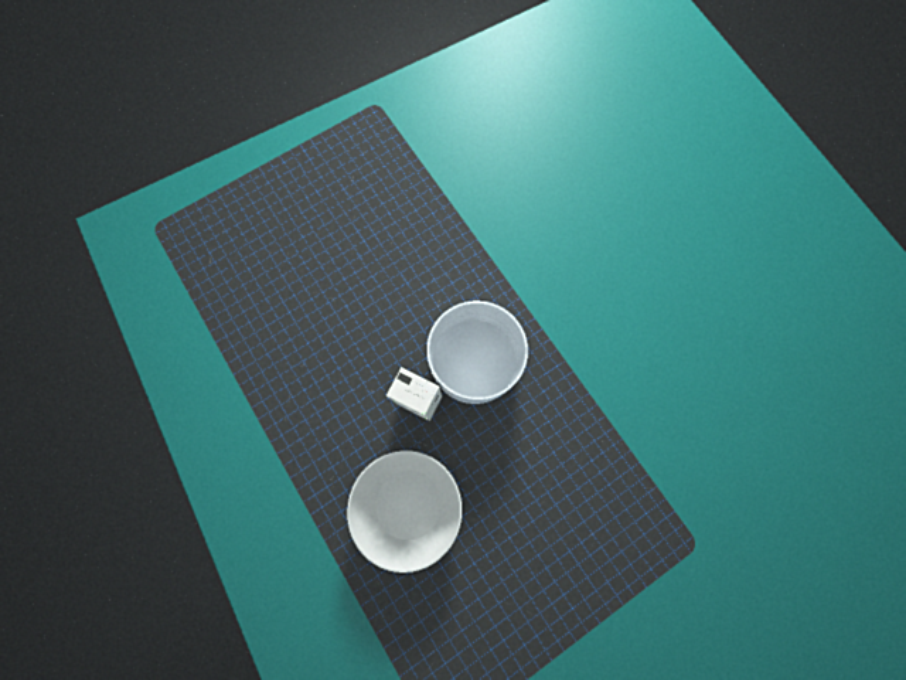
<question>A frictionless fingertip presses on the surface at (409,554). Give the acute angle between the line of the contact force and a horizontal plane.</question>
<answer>30°</answer>
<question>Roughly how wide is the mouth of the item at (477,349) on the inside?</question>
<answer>0.10 m</answer>
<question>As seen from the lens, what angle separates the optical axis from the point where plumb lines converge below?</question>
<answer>13°</answer>
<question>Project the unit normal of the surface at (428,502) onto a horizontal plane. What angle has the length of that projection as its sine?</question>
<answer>0°</answer>
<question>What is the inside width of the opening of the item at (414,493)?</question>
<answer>0.12 m</answer>
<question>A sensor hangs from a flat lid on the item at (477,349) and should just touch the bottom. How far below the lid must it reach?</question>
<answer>0.06 m</answer>
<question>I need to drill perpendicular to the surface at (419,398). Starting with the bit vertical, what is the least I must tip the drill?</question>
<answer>0°</answer>
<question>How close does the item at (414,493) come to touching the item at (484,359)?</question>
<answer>0.07 m</answer>
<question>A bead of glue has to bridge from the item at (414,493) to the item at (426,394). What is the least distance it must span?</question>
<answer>0.04 m</answer>
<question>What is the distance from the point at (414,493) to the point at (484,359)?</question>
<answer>0.18 m</answer>
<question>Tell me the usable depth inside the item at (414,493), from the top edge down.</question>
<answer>0.04 m</answer>
